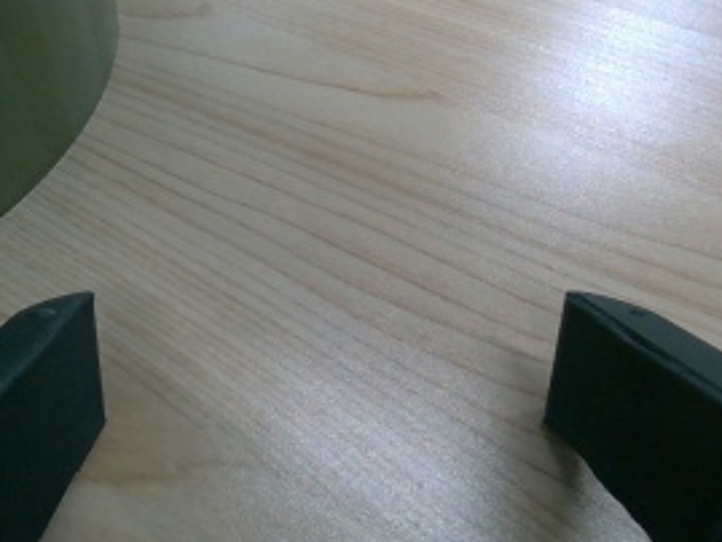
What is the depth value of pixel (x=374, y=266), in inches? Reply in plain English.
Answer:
The distance between the lens and pixel (x=374, y=266) is 4.7 in.
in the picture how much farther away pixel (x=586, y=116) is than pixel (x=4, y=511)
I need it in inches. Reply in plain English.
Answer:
Taking pixel (x=4, y=511) as the reference, pixel (x=586, y=116) is farther away by 3.5 in.
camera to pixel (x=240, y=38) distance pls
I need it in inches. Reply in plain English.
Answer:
The distance between the lens and pixel (x=240, y=38) is 5.9 in.
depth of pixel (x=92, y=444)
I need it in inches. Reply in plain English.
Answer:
Along the camera's viewing axis, pixel (x=92, y=444) is 3.7 in out.
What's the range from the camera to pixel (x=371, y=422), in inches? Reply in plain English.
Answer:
The distance between the lens and pixel (x=371, y=422) is 4.0 in.
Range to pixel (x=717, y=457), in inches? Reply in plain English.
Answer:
The distance from the camera to pixel (x=717, y=457) is 2.6 in.
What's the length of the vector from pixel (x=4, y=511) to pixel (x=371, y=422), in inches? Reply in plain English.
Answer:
Measured point to point, pixel (x=4, y=511) and pixel (x=371, y=422) are 2.4 in apart.
